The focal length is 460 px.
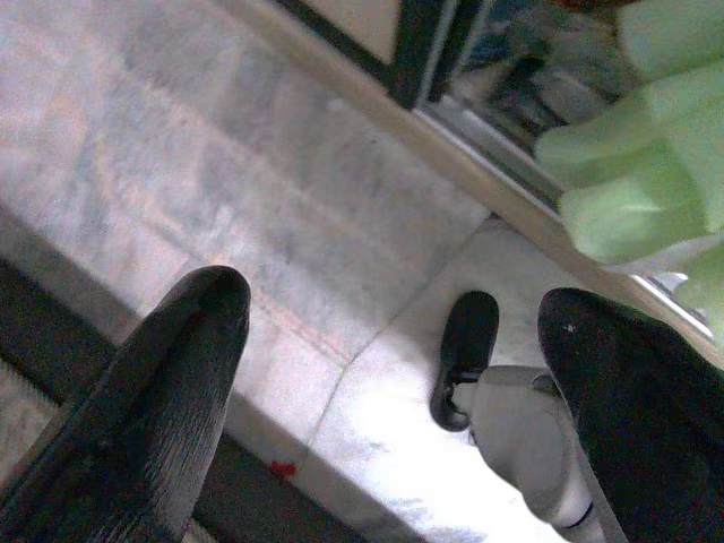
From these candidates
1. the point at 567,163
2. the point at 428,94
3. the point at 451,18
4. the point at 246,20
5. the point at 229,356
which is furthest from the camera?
the point at 246,20

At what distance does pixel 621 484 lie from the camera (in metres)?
0.073

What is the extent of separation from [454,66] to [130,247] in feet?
1.626

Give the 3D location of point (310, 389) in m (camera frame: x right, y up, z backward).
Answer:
(-0.078, -0.162, -0.636)

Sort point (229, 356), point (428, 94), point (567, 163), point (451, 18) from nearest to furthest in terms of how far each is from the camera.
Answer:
point (229, 356) → point (451, 18) → point (567, 163) → point (428, 94)

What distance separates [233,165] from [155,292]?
0.211 metres

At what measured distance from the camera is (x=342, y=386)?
2.084 feet

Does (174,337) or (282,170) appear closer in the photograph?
(174,337)

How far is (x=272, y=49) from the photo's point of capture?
2.120ft

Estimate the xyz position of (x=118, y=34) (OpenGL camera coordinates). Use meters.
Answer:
(-0.359, 0.345, -0.655)

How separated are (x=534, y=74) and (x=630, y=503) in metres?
0.498

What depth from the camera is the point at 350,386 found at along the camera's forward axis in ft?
2.083

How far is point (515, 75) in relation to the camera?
0.505 meters

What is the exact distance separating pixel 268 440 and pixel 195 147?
42.6 cm

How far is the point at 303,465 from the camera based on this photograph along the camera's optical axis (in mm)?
631

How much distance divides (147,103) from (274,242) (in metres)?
0.272

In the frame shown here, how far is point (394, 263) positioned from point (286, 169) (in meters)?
0.201

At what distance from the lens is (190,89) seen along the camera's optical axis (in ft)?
2.134

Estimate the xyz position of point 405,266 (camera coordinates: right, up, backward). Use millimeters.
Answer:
(54, 9, -638)

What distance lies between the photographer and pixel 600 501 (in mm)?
80

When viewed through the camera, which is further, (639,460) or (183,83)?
(183,83)

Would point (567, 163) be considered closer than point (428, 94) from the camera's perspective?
Yes

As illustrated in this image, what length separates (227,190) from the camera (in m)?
0.647
